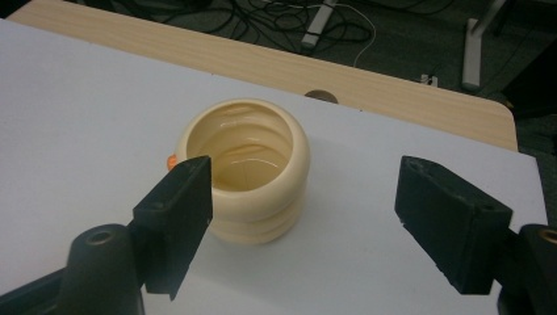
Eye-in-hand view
Q: Judging from the image, how far is the point at (245, 158) from the point at (339, 106)? In metres, please. Use a full sentence.
A: Measured point to point, the point at (245, 158) and the point at (339, 106) are 0.152 m apart.
Q: Which one's further back, the point at (386, 253) or the point at (339, 106)? Use a full sentence.
A: For the point at (386, 253) versus the point at (339, 106), the deeper object is the point at (339, 106).
Q: Compare the cup at pixel (246, 158) with the point at (185, 148): which one is closer to the camera? Use a full sentence.
A: The cup at pixel (246, 158) and the point at (185, 148) differ in depth, and the closer of them is the point at (185, 148).
Q: Who's closer to the camera, the point at (58, 147) or the point at (139, 34)? Use a full sentence.
A: Depth-wise, of the point at (58, 147) and the point at (139, 34), the nearer is the point at (58, 147).
